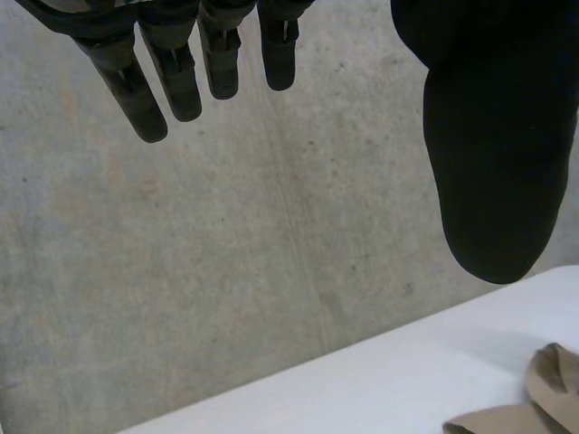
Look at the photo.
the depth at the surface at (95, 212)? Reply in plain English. Seen from the camera, the surface at (95, 212) lies at a depth of 24.4 in.
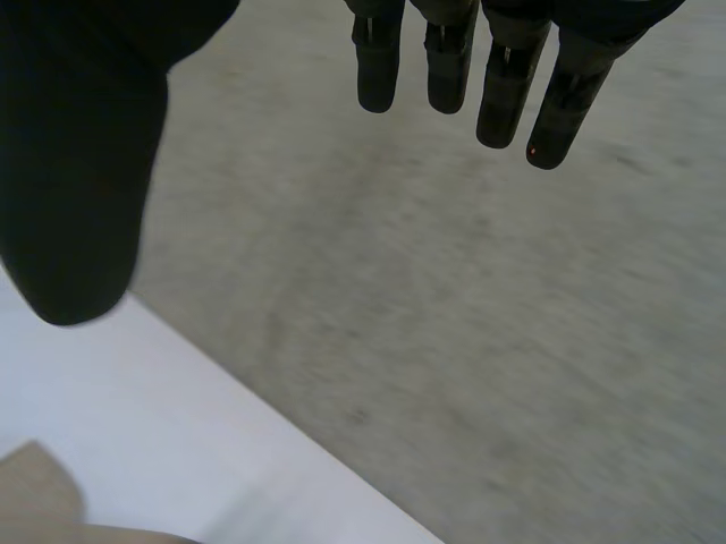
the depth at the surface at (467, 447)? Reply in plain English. Seen from the camera, the surface at (467, 447) lies at a depth of 24.0 in.
